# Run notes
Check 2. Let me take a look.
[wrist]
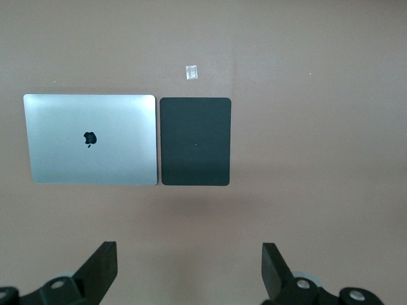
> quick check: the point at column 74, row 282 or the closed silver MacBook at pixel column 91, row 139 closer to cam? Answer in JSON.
{"estimate": "point at column 74, row 282"}
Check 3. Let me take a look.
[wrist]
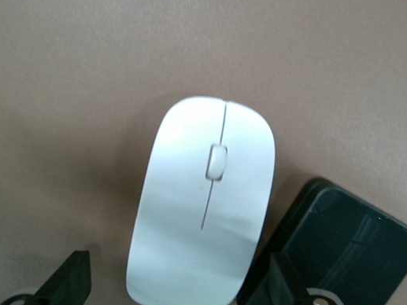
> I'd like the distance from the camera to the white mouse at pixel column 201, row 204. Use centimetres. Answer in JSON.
{"estimate_cm": 13.8}
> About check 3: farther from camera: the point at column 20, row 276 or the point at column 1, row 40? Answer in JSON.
{"estimate": "point at column 20, row 276"}
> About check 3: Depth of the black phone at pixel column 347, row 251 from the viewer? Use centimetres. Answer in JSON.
{"estimate_cm": 15.9}
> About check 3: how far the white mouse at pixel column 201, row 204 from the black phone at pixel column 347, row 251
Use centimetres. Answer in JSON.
{"estimate_cm": 8.3}
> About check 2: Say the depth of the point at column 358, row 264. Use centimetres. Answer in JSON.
{"estimate_cm": 62.7}
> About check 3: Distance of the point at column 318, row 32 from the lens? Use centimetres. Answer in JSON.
{"estimate_cm": 14.6}
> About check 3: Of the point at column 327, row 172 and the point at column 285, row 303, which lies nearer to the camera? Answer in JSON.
{"estimate": "point at column 285, row 303"}
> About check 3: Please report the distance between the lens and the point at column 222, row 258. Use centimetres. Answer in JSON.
{"estimate_cm": 14.6}
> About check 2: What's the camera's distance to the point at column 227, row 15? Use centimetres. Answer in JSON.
{"estimate_cm": 52.9}
